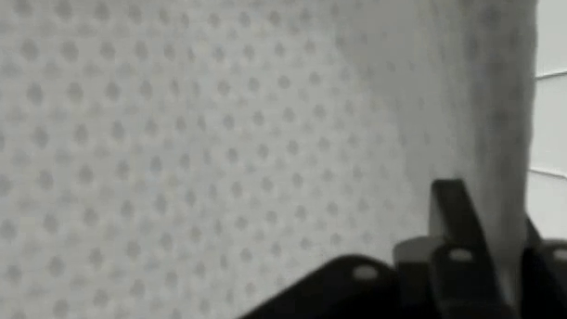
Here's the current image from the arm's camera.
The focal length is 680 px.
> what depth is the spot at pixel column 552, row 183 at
Approx. 495 millimetres.
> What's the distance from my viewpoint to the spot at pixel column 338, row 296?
Approx. 112 millimetres.
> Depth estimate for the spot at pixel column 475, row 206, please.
Approx. 145 millimetres.
